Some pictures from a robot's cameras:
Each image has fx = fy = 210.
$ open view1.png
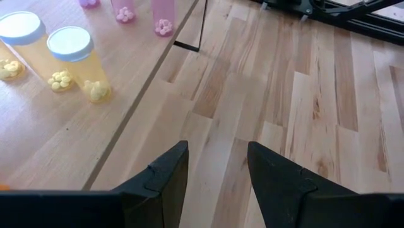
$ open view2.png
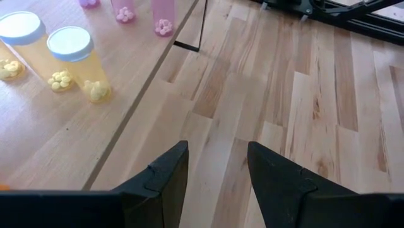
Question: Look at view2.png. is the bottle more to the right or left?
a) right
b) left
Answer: b

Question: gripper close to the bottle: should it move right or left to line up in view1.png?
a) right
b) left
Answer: b

